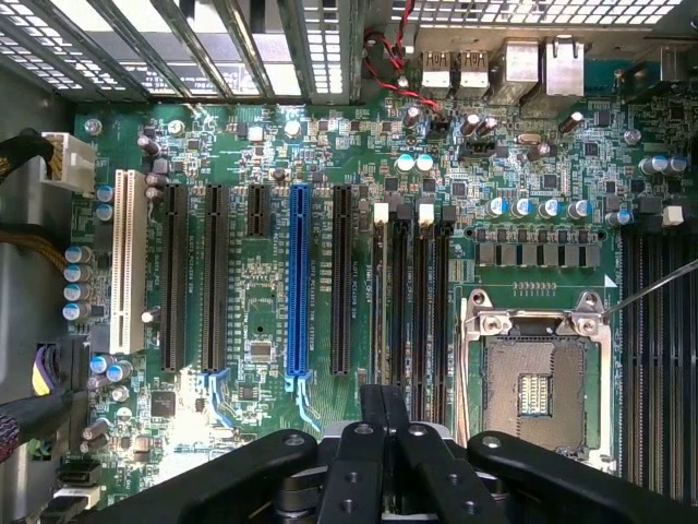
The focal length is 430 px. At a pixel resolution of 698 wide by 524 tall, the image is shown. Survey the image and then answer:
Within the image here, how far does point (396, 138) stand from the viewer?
0.702ft

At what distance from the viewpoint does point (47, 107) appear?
0.203 meters

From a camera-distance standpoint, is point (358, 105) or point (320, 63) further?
point (358, 105)

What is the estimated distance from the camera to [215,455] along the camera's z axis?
0.209 meters

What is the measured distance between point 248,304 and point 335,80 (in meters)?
0.112

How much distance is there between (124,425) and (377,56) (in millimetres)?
215

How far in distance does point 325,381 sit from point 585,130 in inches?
7.10

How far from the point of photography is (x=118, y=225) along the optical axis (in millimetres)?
198

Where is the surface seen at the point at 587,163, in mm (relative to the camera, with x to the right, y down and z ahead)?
(120, -52, 213)

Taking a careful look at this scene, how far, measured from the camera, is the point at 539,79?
19.1cm

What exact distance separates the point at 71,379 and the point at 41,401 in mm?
47

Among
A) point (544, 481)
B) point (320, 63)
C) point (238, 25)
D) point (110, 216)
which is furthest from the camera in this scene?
point (110, 216)

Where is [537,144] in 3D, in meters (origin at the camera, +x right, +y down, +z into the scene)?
(0.094, -0.061, 0.213)

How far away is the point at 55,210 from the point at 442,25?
19.8 centimetres

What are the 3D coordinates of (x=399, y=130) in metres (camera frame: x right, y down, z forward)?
(0.026, -0.068, 0.214)

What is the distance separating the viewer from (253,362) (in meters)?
0.211

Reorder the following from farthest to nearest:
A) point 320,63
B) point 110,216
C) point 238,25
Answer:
point 110,216
point 320,63
point 238,25

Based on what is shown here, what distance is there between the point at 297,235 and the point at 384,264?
0.044m

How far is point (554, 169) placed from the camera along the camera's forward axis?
213 mm

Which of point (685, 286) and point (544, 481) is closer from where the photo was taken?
point (544, 481)

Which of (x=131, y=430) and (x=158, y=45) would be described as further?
(x=131, y=430)

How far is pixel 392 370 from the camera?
20.9 centimetres

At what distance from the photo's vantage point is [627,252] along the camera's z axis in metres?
0.210
